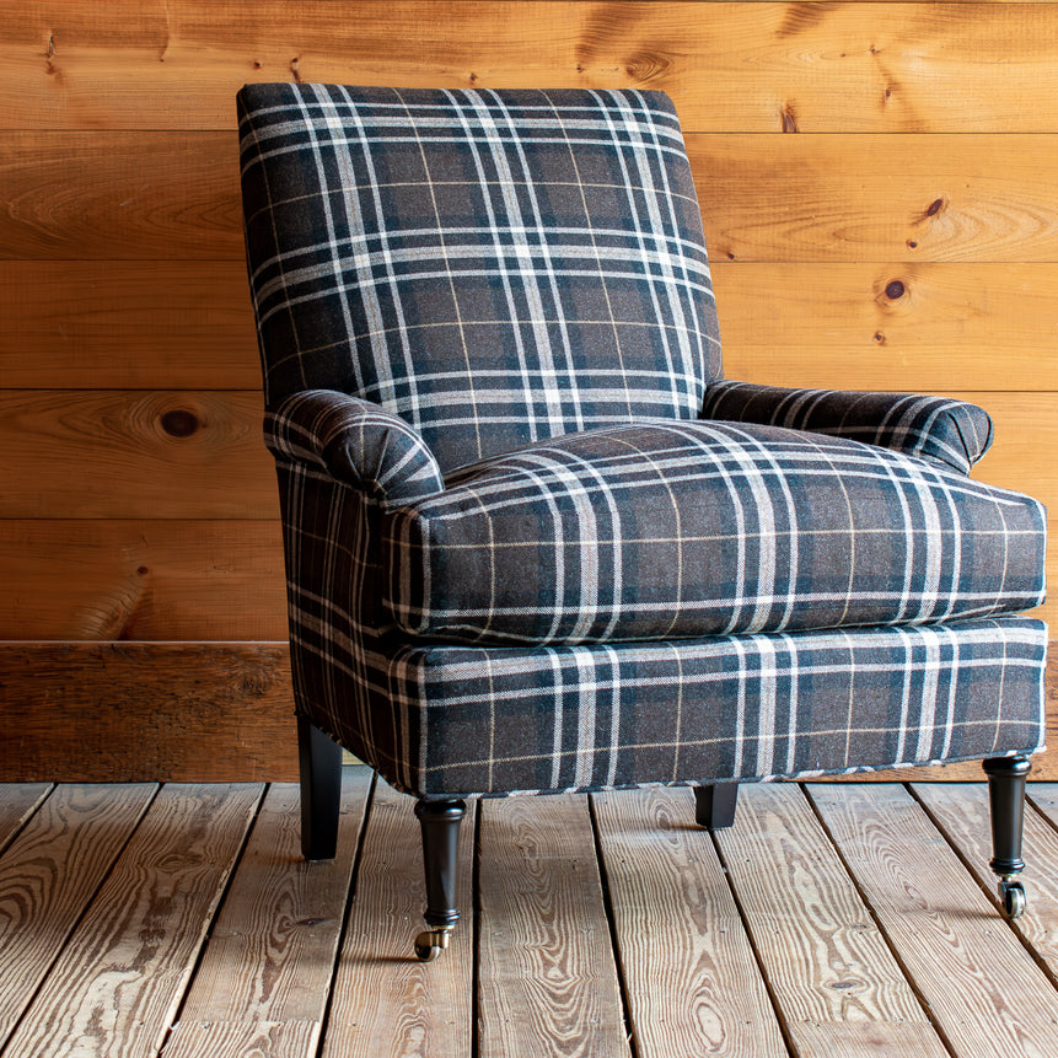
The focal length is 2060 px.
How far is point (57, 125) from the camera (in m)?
2.670
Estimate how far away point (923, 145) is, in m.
2.740
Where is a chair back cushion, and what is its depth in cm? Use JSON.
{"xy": [479, 257], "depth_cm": 239.0}
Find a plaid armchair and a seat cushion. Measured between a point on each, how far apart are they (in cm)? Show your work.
Plaid armchair: pixel (596, 487), depth ≈ 197.9 cm
Seat cushion: pixel (704, 541), depth ≈ 198.1 cm
Offset in the image plane ≈ 11.6 cm
Depth offset = 198.1 − 197.9 = 0.2 cm
Distance = √(offset in the image plane² + depth offset²) = √(11.6² + 0.2²) = 11.6 cm
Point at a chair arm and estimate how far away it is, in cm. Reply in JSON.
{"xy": [863, 418], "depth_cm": 227.7}
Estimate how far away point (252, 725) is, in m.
2.704
